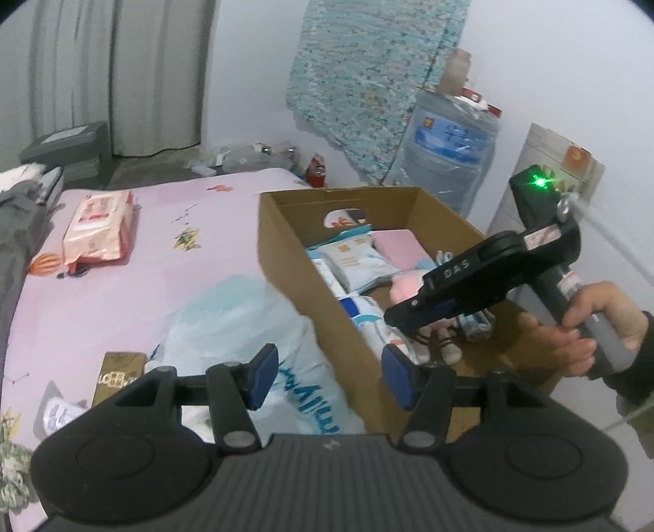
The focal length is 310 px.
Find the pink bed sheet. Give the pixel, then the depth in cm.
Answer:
(123, 295), 35.1 cm

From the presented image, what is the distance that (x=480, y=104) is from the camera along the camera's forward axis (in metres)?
0.68

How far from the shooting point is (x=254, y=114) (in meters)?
1.87

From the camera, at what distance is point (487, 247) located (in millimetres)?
204

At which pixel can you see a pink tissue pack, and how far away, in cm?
(98, 225), 36.5 cm

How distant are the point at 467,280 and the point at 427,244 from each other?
1.030ft

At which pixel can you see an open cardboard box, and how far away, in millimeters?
[294,262], 321 millimeters

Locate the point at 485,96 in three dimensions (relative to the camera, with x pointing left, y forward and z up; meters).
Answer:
(-0.505, 0.762, 0.581)

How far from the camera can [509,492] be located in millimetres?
38

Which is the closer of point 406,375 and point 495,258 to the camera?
point 406,375

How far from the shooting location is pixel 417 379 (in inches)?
3.92

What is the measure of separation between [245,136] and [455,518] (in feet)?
7.47

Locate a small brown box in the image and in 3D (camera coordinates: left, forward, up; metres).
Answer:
(119, 377), at (0.209, 0.239, -0.099)

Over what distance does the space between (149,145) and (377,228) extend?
218.1 centimetres

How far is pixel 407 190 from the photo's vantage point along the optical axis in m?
0.50

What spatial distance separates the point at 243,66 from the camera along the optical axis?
1.60 meters

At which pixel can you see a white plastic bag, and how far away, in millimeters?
[245,319], 234 millimeters

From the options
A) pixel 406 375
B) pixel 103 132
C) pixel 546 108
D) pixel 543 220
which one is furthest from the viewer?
pixel 103 132

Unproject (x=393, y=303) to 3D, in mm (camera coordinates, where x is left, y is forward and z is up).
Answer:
(-81, 376, -32)

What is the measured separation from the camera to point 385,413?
0.688ft

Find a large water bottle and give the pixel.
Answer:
(446, 152)

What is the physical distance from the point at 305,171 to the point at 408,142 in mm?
1105

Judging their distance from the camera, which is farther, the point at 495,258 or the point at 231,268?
the point at 231,268
